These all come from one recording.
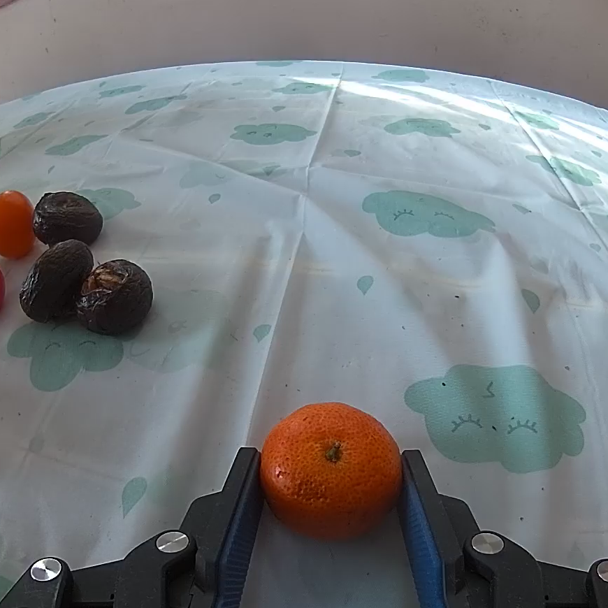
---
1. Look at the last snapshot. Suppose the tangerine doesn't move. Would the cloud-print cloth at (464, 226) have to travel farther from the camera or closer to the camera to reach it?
closer
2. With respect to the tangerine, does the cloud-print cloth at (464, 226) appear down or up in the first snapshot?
up
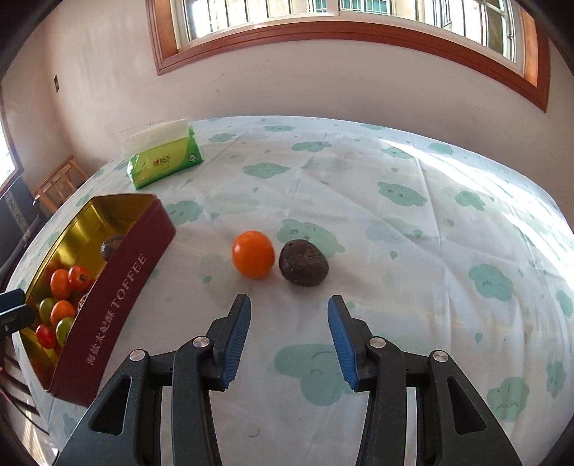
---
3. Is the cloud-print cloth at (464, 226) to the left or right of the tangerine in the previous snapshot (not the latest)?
right
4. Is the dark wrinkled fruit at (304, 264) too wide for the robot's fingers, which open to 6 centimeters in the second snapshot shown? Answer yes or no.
no
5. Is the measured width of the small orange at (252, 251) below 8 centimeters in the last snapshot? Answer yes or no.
yes
